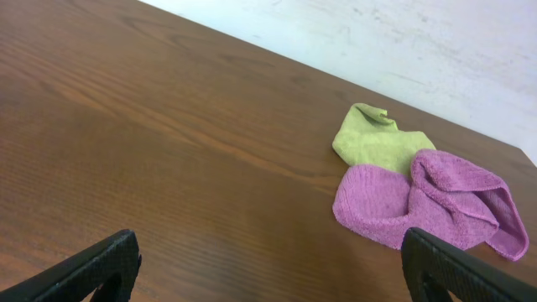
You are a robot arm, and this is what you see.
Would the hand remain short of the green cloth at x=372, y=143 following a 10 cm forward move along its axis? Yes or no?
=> Yes
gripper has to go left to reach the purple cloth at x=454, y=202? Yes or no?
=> No
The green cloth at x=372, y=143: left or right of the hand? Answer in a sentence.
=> Compared with the jaws, the green cloth at x=372, y=143 is off to the right.
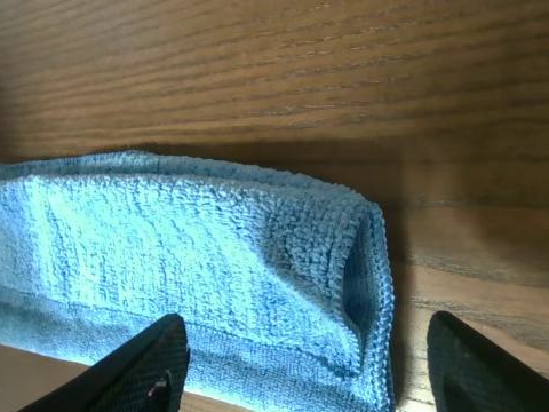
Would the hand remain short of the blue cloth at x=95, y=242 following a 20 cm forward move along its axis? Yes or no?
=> No
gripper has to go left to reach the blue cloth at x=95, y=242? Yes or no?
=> Yes
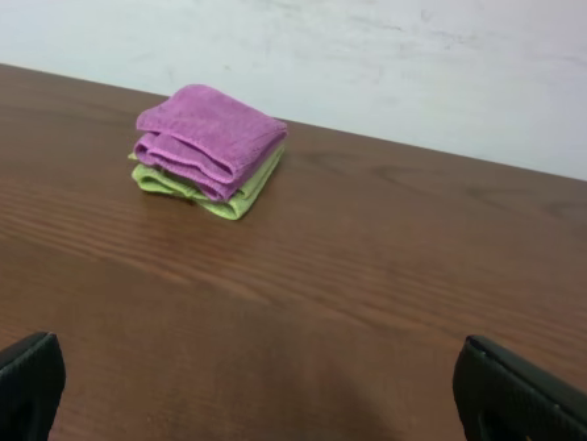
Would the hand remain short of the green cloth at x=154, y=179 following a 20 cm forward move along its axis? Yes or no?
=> Yes
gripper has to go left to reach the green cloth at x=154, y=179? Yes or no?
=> Yes
